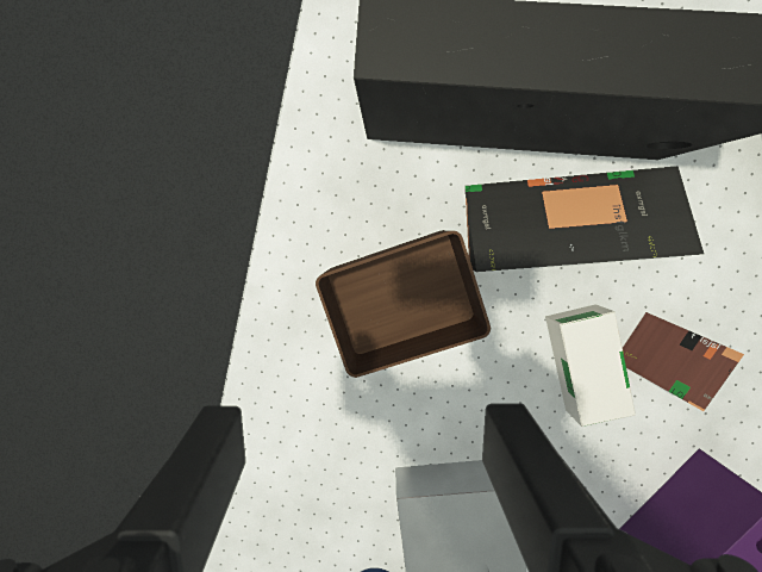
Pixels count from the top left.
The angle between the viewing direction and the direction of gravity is 7 deg.
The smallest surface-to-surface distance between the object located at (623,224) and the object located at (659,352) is 0.041m.
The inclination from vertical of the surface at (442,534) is 90 deg.
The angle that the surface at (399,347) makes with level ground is 89 deg.
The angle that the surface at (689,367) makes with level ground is 59 deg.
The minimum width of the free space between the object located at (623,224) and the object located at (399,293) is 0.005m.
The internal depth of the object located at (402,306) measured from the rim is 0.048m.
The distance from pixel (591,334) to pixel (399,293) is 0.132m.
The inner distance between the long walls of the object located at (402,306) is 0.067m.
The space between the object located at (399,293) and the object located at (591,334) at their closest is 0.050m.
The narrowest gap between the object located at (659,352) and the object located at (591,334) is 0.005m.
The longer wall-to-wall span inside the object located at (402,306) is 0.093m.
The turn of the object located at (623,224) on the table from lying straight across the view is 5 deg.
